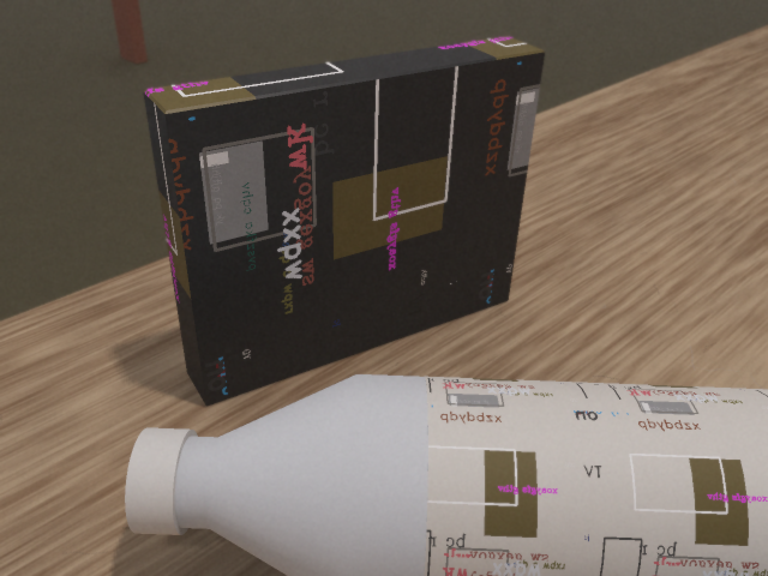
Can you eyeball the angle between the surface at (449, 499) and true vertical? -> about 46°
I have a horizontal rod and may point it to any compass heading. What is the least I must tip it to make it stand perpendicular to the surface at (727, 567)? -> about 21°
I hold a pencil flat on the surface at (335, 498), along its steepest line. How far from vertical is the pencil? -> about 40°
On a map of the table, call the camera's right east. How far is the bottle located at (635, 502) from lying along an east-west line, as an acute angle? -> about 1°
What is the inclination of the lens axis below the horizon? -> about 34°
